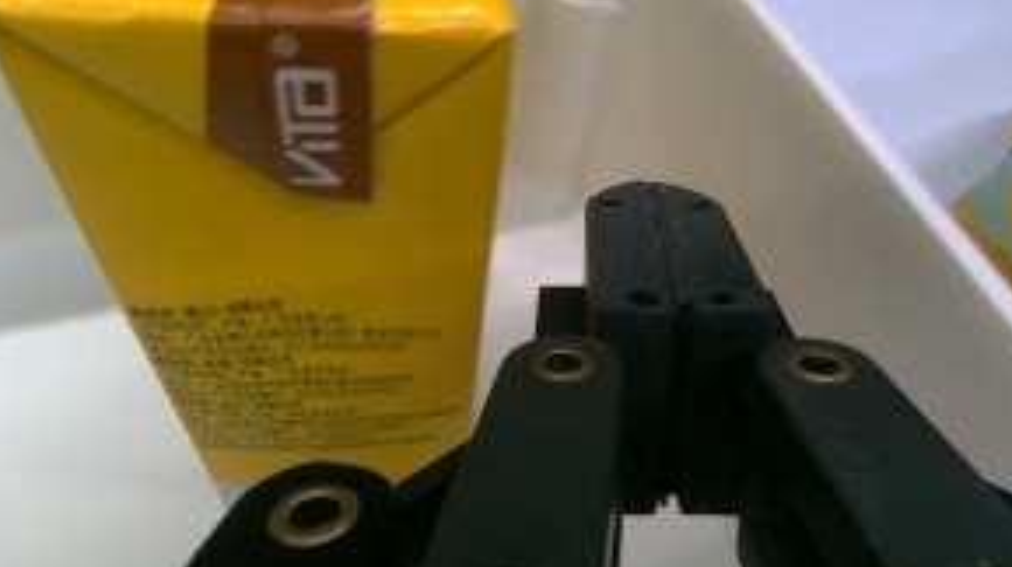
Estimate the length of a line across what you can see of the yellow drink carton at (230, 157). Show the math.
True size ≈ 4.3 cm
Endpoints: (47, 157), (498, 157)
Size in the image = 498 - 47 = 451 px
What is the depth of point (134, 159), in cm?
7.4
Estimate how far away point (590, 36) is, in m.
0.166
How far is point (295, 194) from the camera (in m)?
0.080
